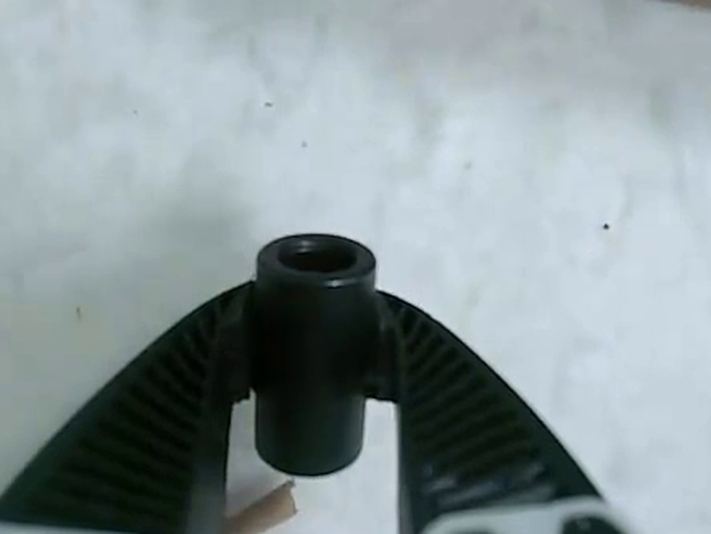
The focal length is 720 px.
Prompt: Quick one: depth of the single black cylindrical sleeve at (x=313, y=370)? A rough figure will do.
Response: It's about 12 cm away.

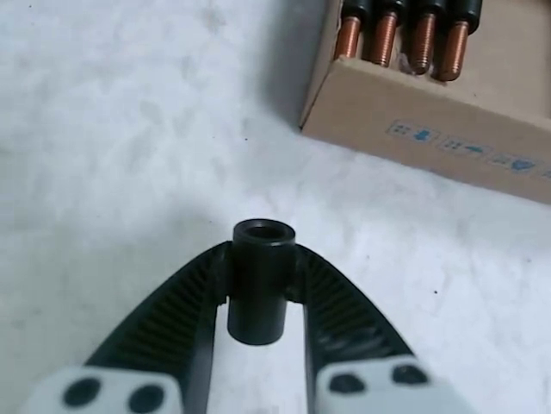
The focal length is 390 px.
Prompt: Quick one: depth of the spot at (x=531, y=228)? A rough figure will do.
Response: It's about 18 cm away.

